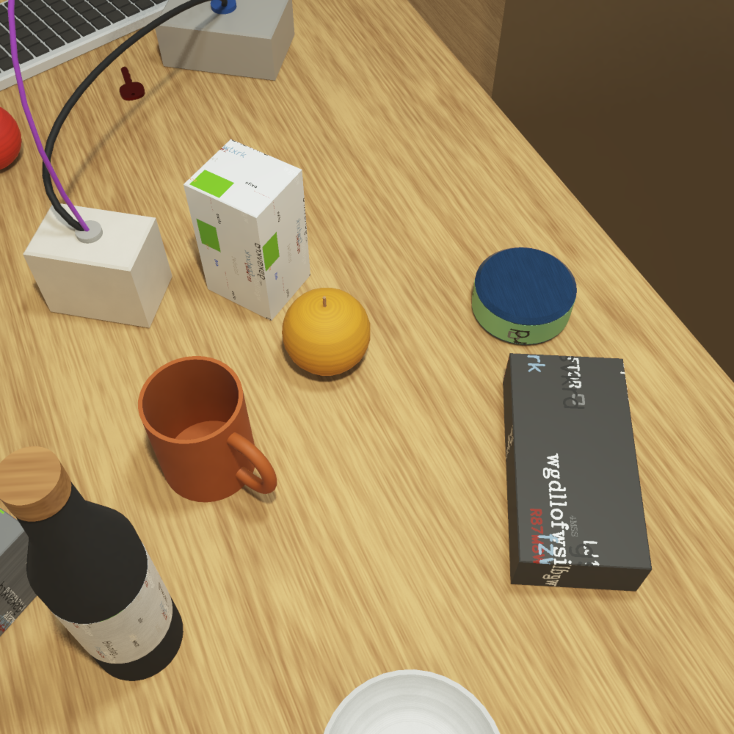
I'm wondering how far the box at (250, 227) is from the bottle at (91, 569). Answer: 0.298m
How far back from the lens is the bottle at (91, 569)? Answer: 0.434m
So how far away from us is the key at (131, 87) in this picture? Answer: 0.905m
